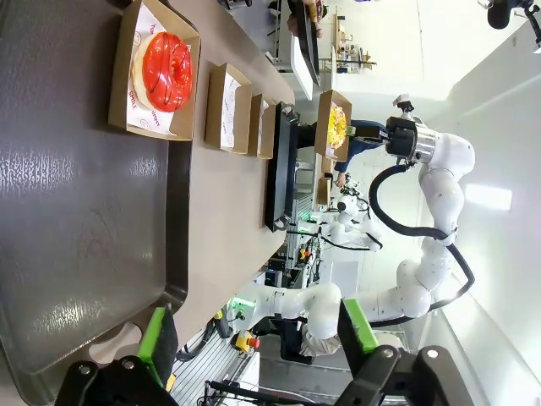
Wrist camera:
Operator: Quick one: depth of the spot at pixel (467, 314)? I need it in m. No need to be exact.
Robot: 2.75
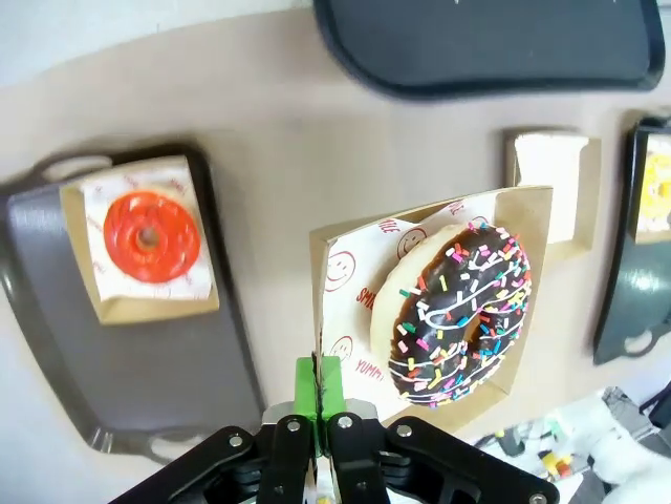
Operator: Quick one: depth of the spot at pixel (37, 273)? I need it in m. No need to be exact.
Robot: 0.34
